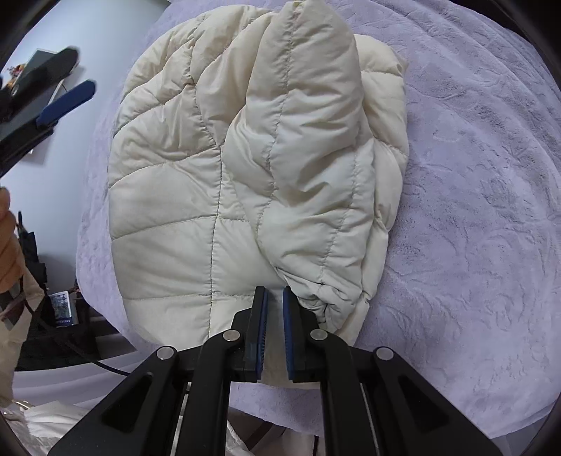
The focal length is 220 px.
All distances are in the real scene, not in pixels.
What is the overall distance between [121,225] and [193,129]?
0.08 m

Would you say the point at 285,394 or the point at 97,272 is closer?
the point at 285,394

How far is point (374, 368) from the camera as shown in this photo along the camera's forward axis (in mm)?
59

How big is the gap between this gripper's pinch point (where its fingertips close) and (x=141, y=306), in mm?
98

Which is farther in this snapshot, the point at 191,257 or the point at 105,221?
the point at 105,221

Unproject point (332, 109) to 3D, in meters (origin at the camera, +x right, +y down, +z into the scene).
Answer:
(0.023, -0.051, 0.073)

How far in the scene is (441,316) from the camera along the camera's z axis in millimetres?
99

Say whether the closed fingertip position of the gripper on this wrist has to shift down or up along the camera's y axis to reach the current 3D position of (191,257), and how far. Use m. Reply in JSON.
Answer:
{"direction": "up", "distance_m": 0.026}

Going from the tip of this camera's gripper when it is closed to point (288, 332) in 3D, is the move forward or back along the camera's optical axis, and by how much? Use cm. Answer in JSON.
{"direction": "back", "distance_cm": 4.9}

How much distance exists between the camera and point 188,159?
124 millimetres

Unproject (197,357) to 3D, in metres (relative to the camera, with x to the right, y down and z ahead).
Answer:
(-0.029, 0.044, 0.068)

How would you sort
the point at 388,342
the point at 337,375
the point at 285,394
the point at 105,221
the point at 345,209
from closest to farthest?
the point at 337,375 → the point at 345,209 → the point at 388,342 → the point at 285,394 → the point at 105,221

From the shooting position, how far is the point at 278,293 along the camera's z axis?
0.360ft

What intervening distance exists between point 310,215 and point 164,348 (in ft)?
0.26

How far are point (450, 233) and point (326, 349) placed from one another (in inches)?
4.18

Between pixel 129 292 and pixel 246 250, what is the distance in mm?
101

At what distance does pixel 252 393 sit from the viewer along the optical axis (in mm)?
164

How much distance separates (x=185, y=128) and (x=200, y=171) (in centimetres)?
3.4

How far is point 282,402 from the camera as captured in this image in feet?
0.50

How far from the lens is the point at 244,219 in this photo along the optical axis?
117 millimetres

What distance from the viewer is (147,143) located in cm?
12.4

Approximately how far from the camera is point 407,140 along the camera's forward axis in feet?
0.33

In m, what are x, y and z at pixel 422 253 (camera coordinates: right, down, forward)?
(0.091, 0.009, 0.111)

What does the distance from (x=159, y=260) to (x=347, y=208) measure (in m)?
0.12

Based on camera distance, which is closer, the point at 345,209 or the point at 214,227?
the point at 345,209

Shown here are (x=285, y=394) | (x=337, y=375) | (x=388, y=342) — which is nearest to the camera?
(x=337, y=375)

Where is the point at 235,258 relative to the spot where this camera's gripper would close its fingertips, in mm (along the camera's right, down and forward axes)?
(-23, -26, -14)
